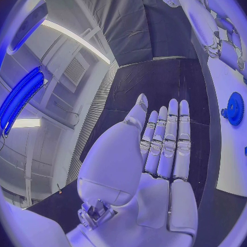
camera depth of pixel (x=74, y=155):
120.2 cm
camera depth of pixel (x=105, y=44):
195.9 cm
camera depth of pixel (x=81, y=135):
124.2 cm
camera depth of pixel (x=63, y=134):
143.3 cm
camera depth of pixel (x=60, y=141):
141.2 cm
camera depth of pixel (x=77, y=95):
164.8 cm
